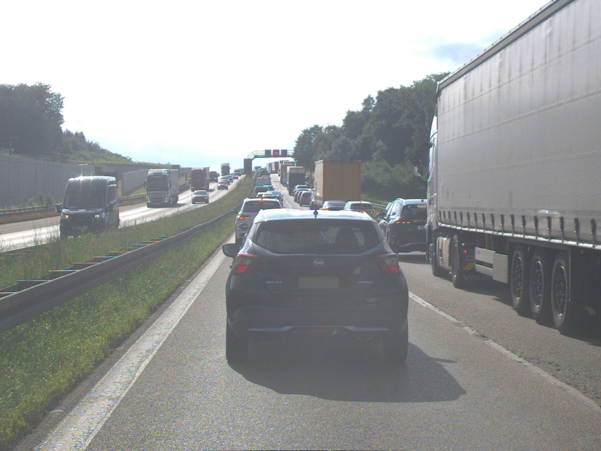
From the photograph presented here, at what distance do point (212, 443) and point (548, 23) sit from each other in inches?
385

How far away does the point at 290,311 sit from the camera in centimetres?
1162

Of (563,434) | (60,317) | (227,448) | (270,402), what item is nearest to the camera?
(227,448)

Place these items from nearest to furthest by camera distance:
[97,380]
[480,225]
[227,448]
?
1. [227,448]
2. [97,380]
3. [480,225]

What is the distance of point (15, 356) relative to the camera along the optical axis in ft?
34.2

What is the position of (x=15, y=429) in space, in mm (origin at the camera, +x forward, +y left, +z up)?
(8228, 1824, -1295)

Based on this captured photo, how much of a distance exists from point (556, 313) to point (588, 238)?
7.98 ft

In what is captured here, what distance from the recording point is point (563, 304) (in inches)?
619

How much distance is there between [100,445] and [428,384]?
3679mm

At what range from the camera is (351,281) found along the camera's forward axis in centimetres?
1176

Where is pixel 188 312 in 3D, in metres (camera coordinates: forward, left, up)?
(18.05, 1.57, -1.21)

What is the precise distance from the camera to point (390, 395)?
10275 millimetres

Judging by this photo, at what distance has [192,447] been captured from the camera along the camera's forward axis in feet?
26.5

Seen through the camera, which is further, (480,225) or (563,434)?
(480,225)

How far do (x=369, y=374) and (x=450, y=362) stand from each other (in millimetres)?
1242

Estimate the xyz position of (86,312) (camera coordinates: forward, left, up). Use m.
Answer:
(13.97, 2.32, -0.94)

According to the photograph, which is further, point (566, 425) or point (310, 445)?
point (566, 425)

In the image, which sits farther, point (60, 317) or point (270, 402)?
point (60, 317)

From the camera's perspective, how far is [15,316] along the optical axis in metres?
11.1

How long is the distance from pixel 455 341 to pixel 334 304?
339 centimetres

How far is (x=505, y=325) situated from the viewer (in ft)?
54.0

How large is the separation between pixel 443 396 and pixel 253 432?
216 centimetres

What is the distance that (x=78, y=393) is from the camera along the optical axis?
1032 centimetres
